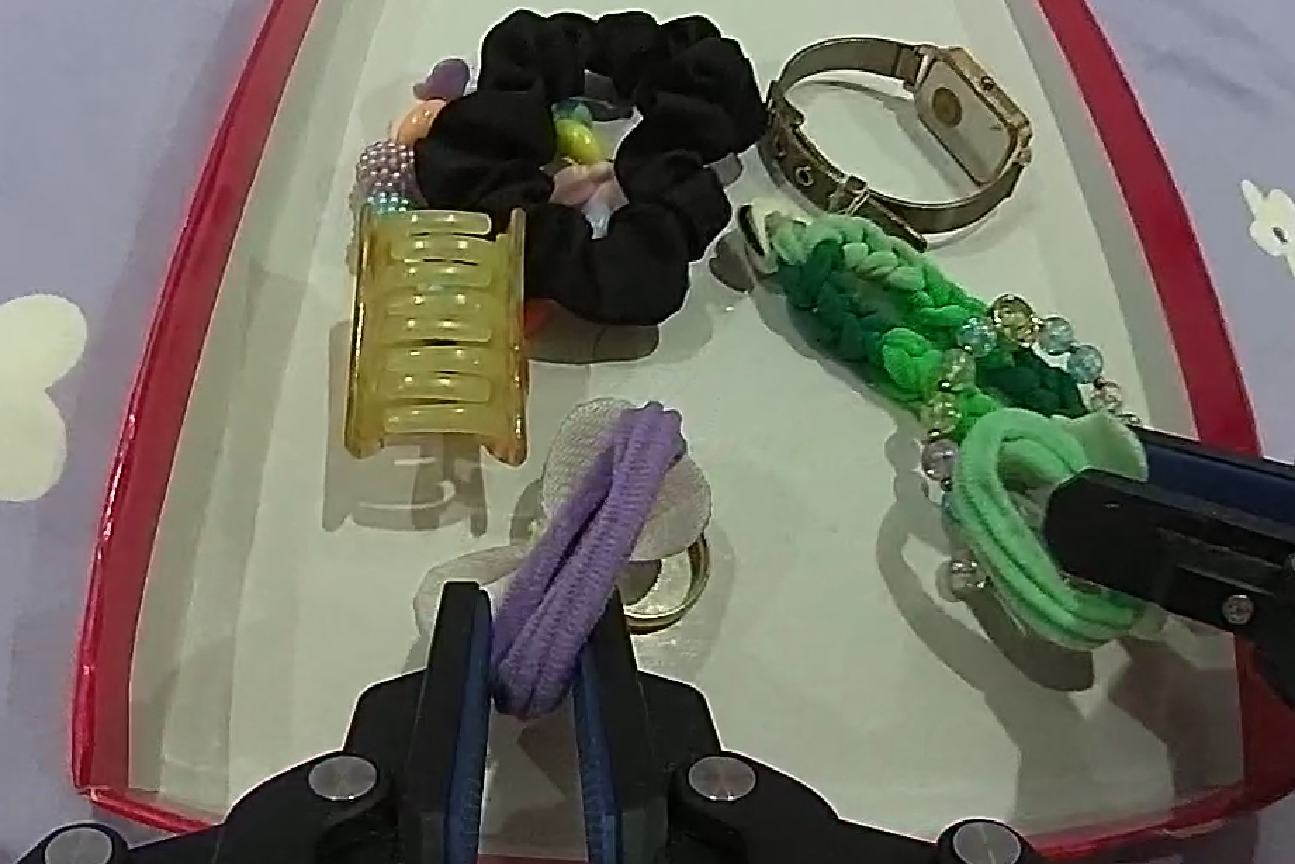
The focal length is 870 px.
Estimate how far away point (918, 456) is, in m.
0.157
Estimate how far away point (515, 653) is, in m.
0.107
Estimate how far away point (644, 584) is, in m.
0.139
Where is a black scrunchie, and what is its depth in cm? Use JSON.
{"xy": [487, 149], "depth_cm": 15.7}
